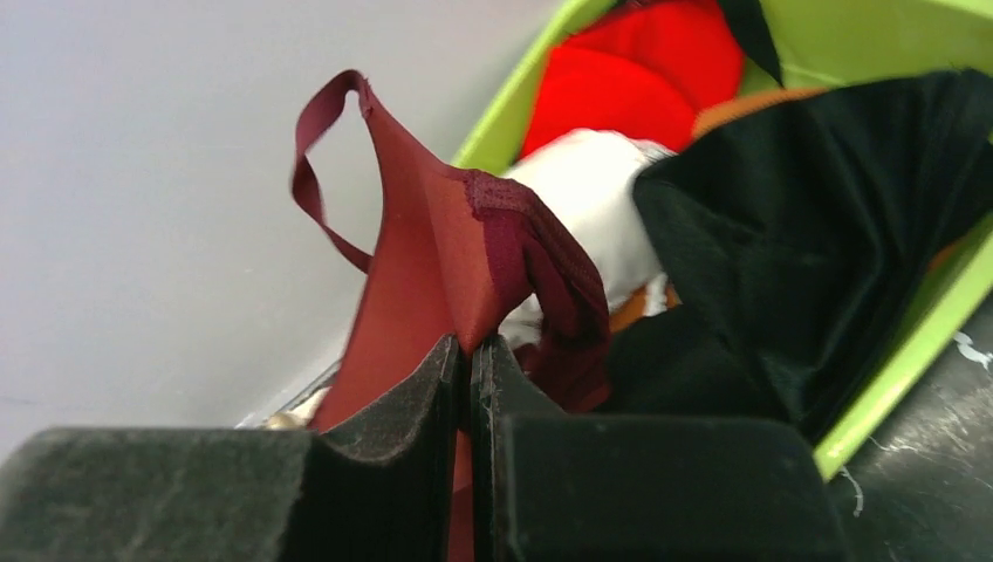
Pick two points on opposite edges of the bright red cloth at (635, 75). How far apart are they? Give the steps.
True span ~ 12.2 cm
Edge pixels: (541, 80), (741, 71)
Span in pixels = sqrt((741 - 541)**2 + (80 - 71)**2) = 200 px
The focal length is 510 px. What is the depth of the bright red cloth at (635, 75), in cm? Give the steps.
Distance from the camera = focal length * true span / span in pixels = 510 * 12.2 / 200 = 31.1 cm
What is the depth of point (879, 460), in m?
0.234
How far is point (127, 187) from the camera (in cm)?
33.3
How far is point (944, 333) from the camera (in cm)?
17.2
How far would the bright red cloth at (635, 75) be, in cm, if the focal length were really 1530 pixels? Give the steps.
Distance from the camera = focal length * true span / span in pixels = 1530 * 12.2 / 200 = 93.3 cm
